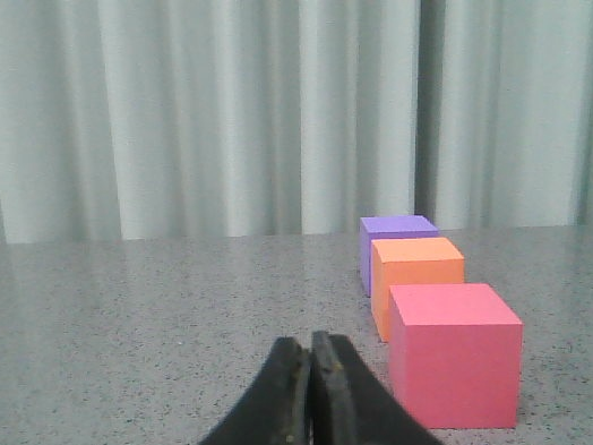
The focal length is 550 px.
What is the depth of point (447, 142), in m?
0.698
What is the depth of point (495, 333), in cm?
28.5
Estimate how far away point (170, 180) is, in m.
0.720
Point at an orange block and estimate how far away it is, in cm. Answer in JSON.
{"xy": [417, 260], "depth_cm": 38.9}
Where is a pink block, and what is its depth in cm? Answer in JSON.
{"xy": [455, 351], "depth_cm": 28.8}
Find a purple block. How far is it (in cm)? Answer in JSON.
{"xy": [400, 225], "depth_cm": 49.7}
